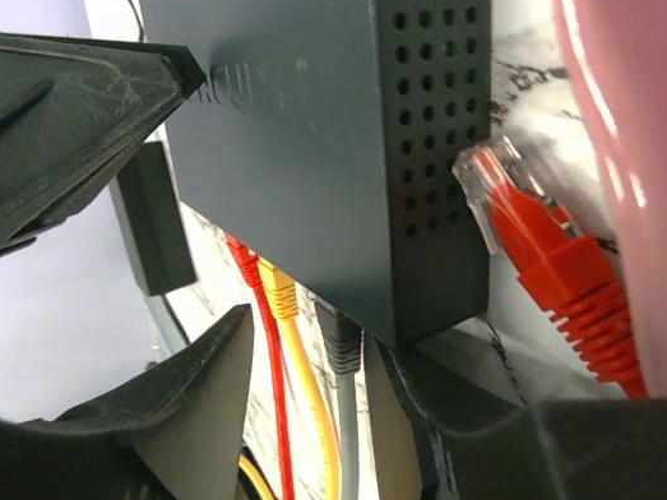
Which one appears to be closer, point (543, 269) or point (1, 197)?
point (543, 269)

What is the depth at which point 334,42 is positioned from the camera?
0.085m

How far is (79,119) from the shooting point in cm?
13.6

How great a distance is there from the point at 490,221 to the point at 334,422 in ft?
0.463

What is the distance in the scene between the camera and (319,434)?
0.204 metres

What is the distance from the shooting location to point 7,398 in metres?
0.649

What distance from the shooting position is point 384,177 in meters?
0.083

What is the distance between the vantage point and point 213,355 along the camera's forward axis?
0.102 meters

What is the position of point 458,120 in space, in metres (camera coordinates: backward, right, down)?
(-0.087, 0.022, -0.022)

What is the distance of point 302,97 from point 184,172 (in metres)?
0.113

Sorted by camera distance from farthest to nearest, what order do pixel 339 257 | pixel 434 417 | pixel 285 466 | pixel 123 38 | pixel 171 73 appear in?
1. pixel 123 38
2. pixel 285 466
3. pixel 171 73
4. pixel 339 257
5. pixel 434 417

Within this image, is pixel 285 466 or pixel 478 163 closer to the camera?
pixel 478 163

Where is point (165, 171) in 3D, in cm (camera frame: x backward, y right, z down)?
(-34.1, -11.6, -5.4)

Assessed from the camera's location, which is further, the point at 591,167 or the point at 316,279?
the point at 316,279

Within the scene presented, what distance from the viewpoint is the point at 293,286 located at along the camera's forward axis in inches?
6.94

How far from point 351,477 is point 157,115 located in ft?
0.428

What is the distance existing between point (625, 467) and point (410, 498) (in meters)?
0.040

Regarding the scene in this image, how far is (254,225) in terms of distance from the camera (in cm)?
14.5

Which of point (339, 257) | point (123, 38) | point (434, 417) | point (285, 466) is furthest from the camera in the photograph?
point (123, 38)

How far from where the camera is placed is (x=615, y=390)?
0.280 feet

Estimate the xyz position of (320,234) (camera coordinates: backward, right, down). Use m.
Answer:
(-0.109, -0.003, -0.003)

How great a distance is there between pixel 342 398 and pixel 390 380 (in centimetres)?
6.8

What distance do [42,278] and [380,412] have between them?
0.620 metres
